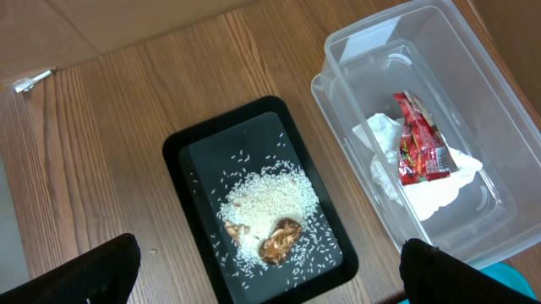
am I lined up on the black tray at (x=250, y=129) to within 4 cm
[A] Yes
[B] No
[B] No

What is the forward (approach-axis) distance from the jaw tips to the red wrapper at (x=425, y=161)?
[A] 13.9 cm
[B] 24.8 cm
[B] 24.8 cm

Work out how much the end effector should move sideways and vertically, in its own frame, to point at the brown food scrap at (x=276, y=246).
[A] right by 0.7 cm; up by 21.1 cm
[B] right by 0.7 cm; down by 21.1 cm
[B] right by 0.7 cm; down by 21.1 cm

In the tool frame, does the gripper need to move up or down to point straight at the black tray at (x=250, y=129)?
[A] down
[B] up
[A] down

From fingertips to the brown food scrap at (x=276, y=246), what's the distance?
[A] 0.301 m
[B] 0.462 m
[A] 0.301 m

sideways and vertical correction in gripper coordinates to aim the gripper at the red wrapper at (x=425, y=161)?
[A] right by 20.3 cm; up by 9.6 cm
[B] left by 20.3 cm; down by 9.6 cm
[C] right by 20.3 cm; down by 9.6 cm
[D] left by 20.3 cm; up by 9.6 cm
[C] right by 20.3 cm; down by 9.6 cm

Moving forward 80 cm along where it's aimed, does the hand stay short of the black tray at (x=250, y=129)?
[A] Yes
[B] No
[B] No

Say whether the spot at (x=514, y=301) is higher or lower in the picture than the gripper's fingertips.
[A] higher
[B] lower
[B] lower

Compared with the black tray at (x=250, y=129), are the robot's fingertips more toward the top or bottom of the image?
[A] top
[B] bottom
[B] bottom

